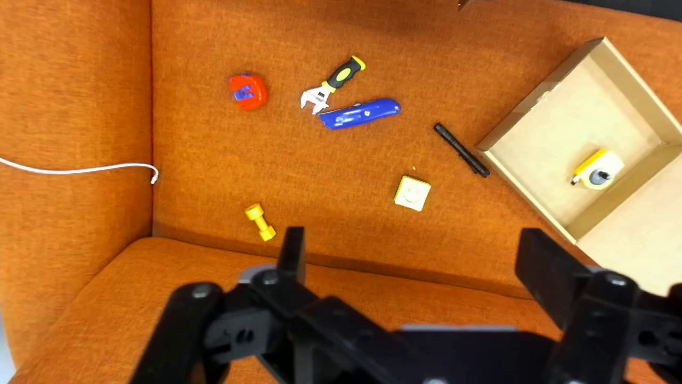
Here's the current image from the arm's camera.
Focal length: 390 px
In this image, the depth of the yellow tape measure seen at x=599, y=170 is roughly 26.3 inches.
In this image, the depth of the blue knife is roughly 26.7 inches.
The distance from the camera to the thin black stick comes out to 26.9 inches.
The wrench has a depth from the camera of 26.7 inches.
